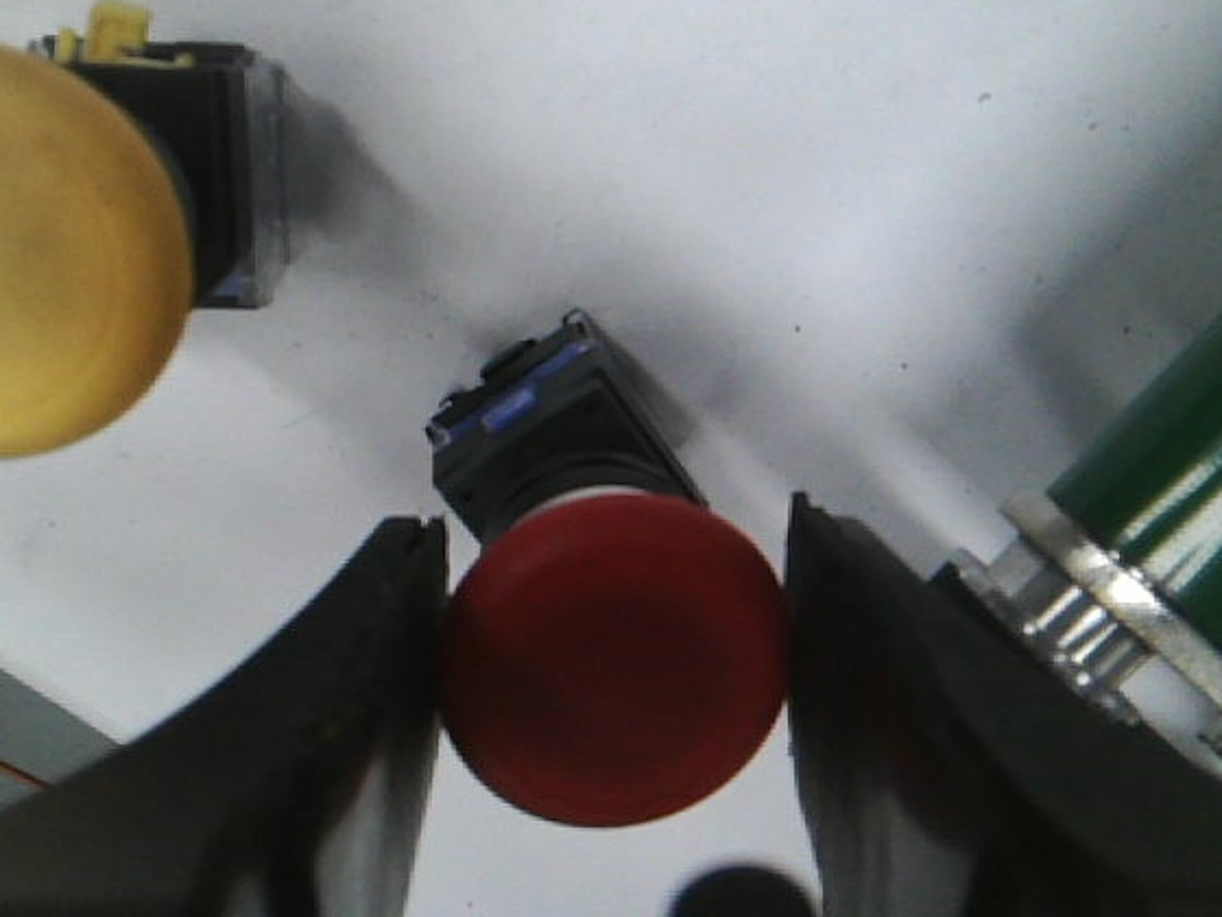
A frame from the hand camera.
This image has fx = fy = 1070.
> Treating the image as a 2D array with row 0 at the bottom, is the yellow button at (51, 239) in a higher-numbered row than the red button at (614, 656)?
yes
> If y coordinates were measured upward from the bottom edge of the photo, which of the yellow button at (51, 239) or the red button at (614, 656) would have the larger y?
the yellow button
